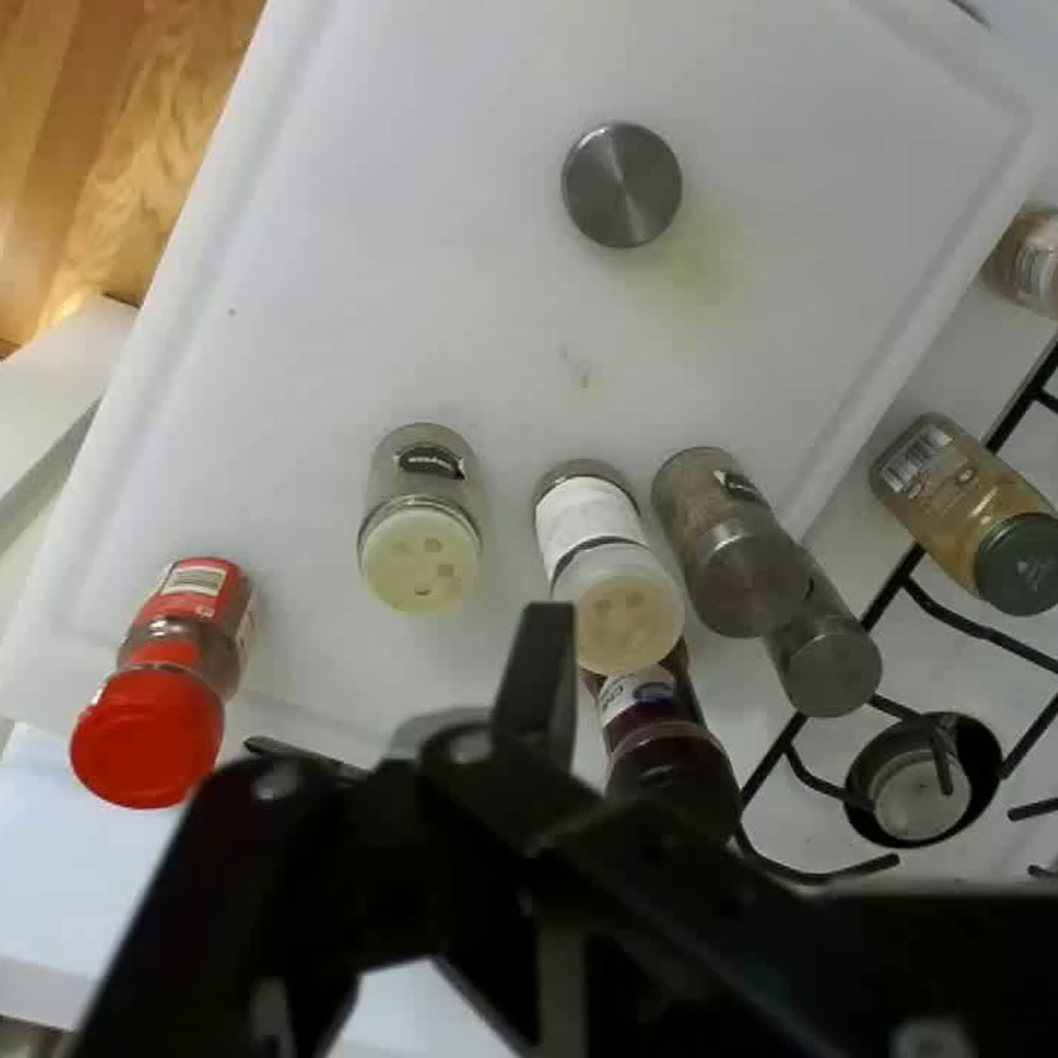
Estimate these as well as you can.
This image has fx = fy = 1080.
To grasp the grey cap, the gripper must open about 4 centimetres.
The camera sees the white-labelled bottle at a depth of 39 centimetres.
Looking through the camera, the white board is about 41 centimetres away.
